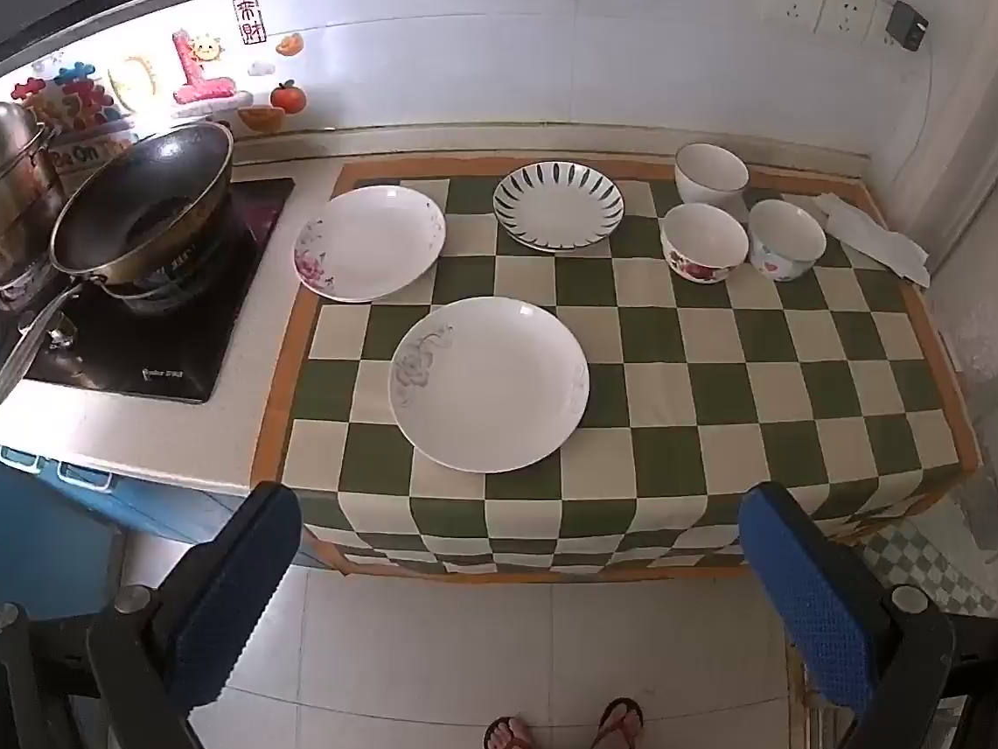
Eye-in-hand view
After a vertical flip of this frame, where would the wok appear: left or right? Left
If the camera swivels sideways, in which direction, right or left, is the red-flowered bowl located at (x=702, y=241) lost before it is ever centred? Left
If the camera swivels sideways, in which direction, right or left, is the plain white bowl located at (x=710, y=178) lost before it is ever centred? Left
